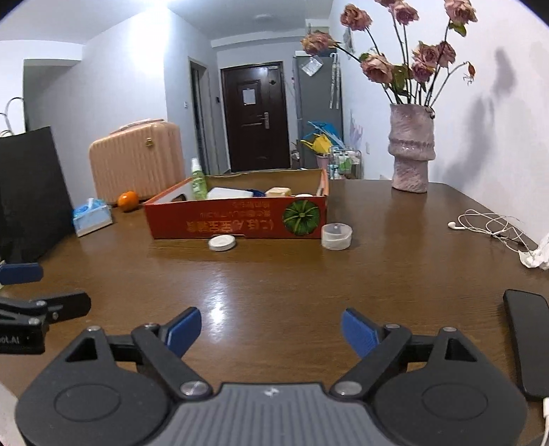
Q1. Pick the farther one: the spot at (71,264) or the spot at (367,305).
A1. the spot at (71,264)

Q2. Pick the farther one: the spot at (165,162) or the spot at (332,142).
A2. the spot at (332,142)

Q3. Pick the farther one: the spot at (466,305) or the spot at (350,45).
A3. the spot at (350,45)

